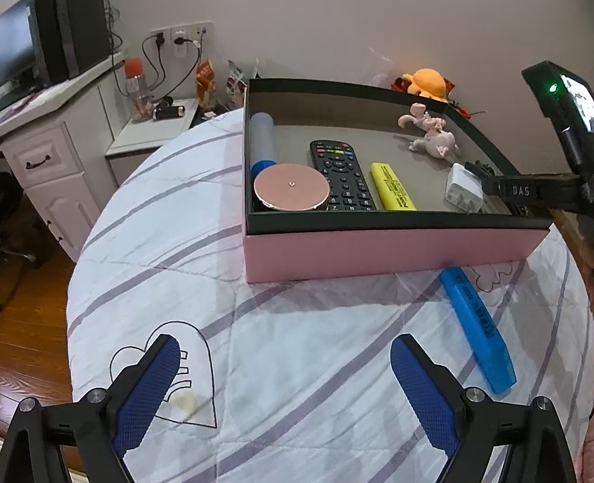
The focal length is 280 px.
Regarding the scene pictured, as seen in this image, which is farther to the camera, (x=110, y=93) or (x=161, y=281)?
(x=110, y=93)

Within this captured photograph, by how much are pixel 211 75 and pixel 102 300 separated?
1.03m

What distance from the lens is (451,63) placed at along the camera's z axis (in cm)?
96.5

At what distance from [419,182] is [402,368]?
0.707ft

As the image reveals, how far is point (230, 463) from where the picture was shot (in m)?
0.10

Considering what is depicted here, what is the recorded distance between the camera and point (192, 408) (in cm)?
11.8

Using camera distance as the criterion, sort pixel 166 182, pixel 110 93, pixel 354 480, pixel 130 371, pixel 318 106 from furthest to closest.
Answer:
pixel 110 93 > pixel 318 106 > pixel 166 182 > pixel 354 480 > pixel 130 371

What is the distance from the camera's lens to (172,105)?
945mm

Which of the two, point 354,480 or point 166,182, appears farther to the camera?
point 166,182

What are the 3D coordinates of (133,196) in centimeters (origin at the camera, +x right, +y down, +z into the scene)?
(-14.6, -4.3, 21.7)

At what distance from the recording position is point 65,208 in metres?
0.69

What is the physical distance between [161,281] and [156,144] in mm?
791

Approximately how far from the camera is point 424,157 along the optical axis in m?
0.30

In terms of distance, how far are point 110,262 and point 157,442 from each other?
0.424 ft

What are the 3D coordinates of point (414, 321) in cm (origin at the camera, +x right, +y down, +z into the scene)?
(7.9, 5.1, 16.7)

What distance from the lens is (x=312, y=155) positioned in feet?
0.84

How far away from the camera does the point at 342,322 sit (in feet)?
0.53

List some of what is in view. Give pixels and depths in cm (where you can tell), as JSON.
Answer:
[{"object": "round pink disc", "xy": [292, 188], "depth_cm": 15.5}, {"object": "monitor", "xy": [5, 66]}, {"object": "blue highlighter", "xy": [477, 328], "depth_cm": 15.4}, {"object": "pink box", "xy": [394, 251], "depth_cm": 17.1}]
